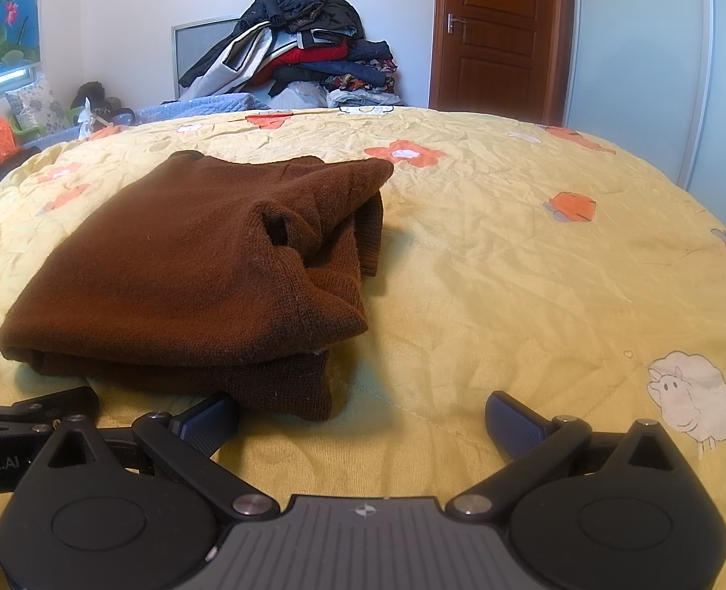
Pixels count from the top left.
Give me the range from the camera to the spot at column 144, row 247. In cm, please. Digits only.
17.2

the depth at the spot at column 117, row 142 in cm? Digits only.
57.4

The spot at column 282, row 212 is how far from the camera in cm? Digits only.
15.1

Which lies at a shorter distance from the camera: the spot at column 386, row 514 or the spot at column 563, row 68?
spot at column 386, row 514

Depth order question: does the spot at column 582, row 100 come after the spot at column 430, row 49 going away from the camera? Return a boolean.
false

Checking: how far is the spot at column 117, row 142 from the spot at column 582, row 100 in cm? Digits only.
148.1

